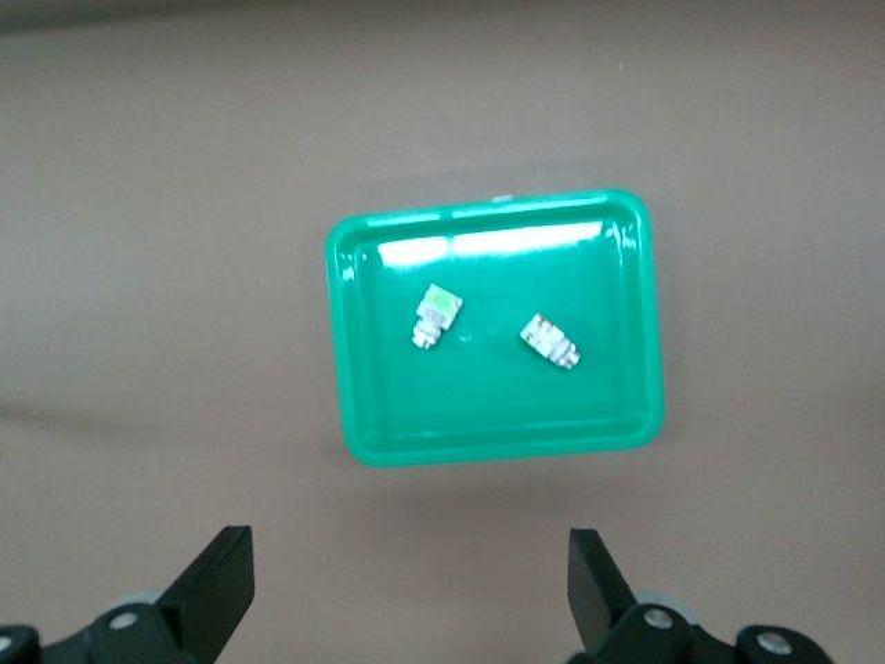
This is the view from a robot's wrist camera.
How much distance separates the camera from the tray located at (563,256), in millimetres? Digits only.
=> 566
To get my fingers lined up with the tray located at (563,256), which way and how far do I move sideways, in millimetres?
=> right: 133
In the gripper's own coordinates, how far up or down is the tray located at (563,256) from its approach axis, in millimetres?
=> up: 112
